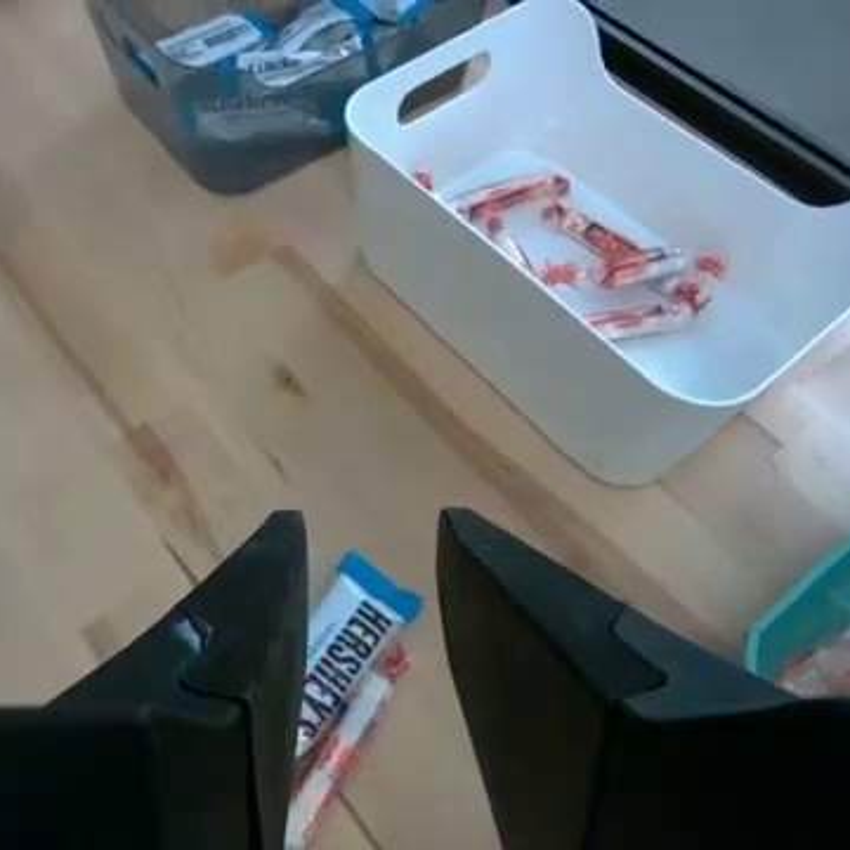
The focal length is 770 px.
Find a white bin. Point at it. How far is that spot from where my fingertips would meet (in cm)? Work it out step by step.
Where the fingertips would meet: pixel (390, 551), depth ≈ 10.9 cm
White bin: pixel (629, 402), depth ≈ 26.0 cm
Forward = object depth − fingertip depth = 26.0 − 10.9 = 15.1 cm
Right of the fingertips ≈ 9.6 cm
Down from the fingertips ≈ -2.5 cm
Straight-line distance = √(forward² + right² + down²) = √(15.1² + 9.6² + (-2.5)²) = 18.1 cm
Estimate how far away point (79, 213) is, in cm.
39.6
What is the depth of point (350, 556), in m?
0.30
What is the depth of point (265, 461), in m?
0.32
